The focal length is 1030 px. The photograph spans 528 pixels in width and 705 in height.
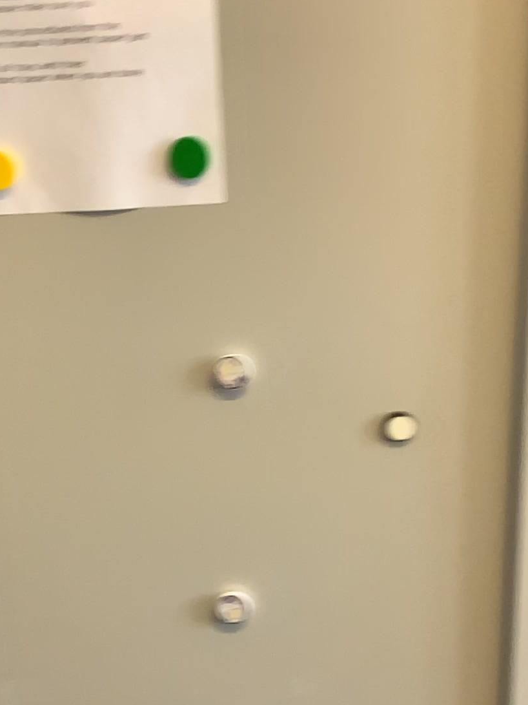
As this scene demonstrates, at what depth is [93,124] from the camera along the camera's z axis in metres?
0.79

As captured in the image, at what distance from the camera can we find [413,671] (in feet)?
3.00

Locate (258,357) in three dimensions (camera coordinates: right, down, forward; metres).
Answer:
(0.00, 0.00, 0.84)

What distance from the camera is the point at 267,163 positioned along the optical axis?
797 millimetres

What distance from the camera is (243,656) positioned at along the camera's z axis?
91 centimetres

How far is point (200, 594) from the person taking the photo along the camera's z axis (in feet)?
2.92

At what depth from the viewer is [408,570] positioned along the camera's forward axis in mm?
889

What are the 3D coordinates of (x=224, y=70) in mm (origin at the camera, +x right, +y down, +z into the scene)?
(-30, -211, 785)

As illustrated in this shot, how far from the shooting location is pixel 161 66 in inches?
30.5

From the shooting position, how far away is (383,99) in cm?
79

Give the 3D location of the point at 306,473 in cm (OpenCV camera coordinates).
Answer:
(4, 10, 87)

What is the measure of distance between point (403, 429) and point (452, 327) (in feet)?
0.30

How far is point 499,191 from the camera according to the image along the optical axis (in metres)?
0.80
